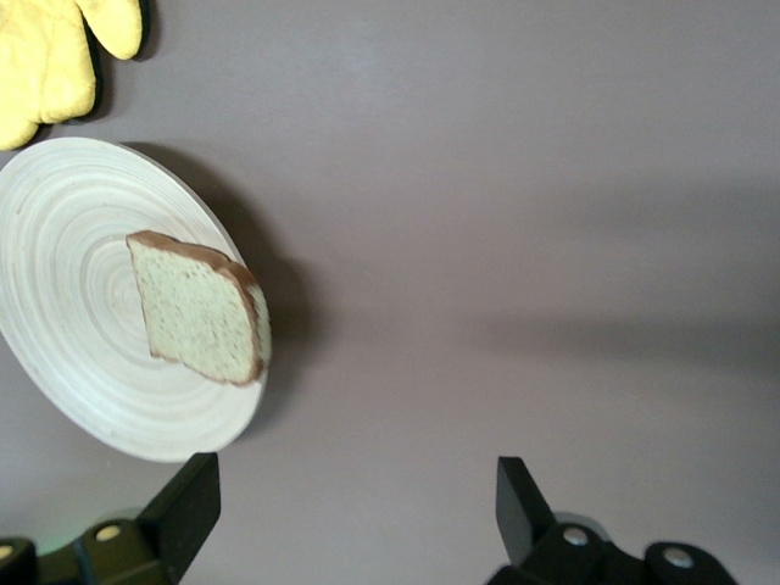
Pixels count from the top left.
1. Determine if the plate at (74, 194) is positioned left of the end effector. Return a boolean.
true
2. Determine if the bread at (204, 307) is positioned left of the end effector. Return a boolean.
true
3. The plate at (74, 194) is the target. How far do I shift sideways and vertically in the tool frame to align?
left: 0.255 m, then up: 0.117 m
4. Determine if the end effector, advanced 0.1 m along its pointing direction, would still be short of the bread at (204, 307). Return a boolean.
true
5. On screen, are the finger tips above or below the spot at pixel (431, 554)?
above
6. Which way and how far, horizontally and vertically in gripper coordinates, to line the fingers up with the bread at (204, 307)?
left: 0.135 m, then up: 0.026 m
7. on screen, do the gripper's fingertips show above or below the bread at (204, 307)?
below
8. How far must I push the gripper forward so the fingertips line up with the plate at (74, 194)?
roughly 0.248 m
